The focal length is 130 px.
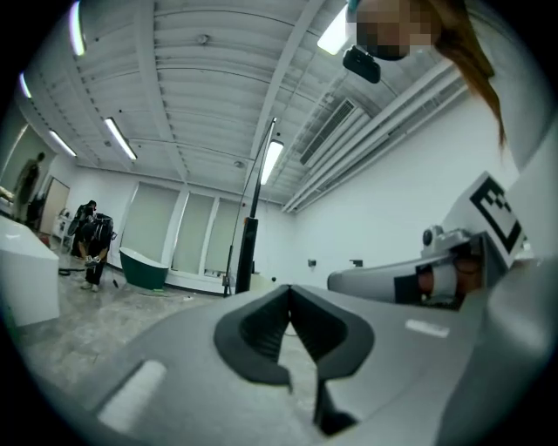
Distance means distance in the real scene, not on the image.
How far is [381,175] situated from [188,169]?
3.60 meters

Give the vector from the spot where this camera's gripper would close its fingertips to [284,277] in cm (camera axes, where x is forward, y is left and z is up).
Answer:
(291.7, -3.3, -130.6)

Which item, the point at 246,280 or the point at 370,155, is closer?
the point at 246,280

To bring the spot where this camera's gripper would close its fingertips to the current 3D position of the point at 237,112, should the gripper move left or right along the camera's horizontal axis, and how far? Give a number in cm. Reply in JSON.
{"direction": "left", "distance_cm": 58.2}

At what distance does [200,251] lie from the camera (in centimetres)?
264.1

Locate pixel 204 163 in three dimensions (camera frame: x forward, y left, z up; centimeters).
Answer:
(228.9, 158.5, 117.9)

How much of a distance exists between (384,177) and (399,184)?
0.878ft

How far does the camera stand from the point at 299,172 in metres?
2.43

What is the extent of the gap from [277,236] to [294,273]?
97.9 cm

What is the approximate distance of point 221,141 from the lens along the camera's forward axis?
1.78m

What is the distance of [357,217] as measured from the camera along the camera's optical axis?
1.69m

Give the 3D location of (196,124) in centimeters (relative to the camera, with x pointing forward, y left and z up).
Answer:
(143.3, 125.2, 141.7)

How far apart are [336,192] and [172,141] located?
9.824 feet

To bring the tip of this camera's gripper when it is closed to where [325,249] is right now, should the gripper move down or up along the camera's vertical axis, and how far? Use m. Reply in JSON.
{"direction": "down", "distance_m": 0.427}

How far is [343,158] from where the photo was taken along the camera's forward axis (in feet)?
5.50

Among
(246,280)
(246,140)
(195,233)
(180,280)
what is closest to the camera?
(246,280)

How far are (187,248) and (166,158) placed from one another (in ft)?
6.66

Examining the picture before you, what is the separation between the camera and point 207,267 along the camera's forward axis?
2588 millimetres

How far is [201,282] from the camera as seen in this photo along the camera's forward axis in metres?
2.37

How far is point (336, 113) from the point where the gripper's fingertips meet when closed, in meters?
1.79

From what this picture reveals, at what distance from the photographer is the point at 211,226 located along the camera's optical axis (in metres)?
2.79

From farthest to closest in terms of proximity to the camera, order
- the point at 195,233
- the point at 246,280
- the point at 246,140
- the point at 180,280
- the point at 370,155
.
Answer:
the point at 195,233 → the point at 180,280 → the point at 246,140 → the point at 370,155 → the point at 246,280

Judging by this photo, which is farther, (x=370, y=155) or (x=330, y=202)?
(x=330, y=202)

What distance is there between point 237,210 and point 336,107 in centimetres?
290.9

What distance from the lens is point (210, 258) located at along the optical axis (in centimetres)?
267.6

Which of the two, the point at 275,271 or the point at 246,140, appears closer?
the point at 246,140

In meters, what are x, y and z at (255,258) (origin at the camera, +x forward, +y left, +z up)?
(2.940, 0.628, -0.856)
